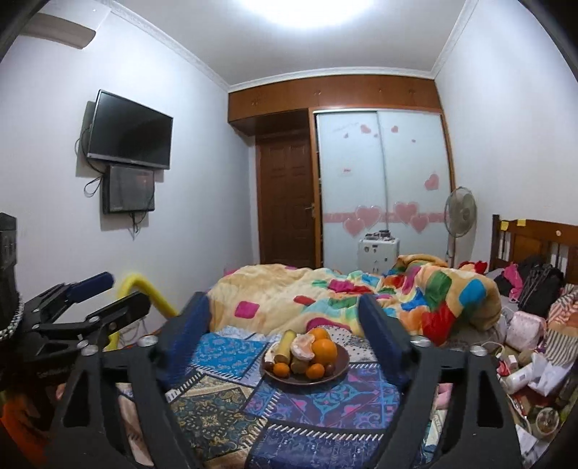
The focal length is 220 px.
- Guess how far the spot at (x=232, y=90) is from the lens. Answer in meters. A rough figure will do. Reply in plain English.
- Estimated at 2.3 m.
- is the spot at (x=110, y=219) behind the spot at (x=184, y=213) depth-wise
- no
- Between the spot at (x=315, y=159) and the spot at (x=232, y=90), how far is it? Answer in meters. A rough figure will do. Reply in plain English.
- 1.5 m
- Give me the depth of the spot at (x=176, y=153). Answer in meters. A rough figure will do. Reply in plain English.
- I'd estimate 1.6 m.
- Need the closer of the spot at (x=315, y=159) and the spot at (x=175, y=262) to the camera. Reply in plain English.
- The spot at (x=175, y=262), by the look of it.
- How far would I have to move to get from the spot at (x=184, y=213) to the spot at (x=110, y=219) in a straight line? Answer in meters. A rough figure will do. Reply in plain English.
- Around 0.7 m.
- Is the separation between the spot at (x=265, y=208) and the camera under 2.4 m?
- no
- The spot at (x=176, y=153) is how far from the spot at (x=175, y=262)? Answer in meters. A rough figure will do. Reply in plain English.
- Around 0.9 m, point to point.
